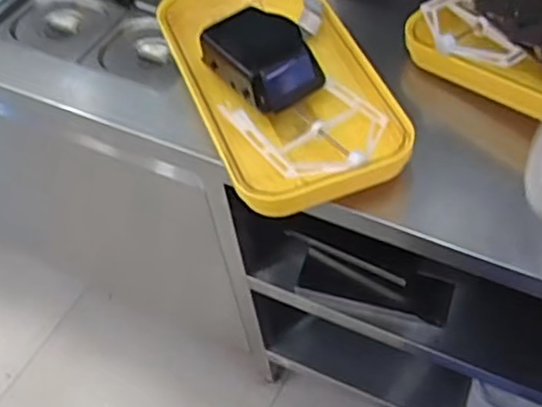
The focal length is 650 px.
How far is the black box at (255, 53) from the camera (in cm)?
89.7
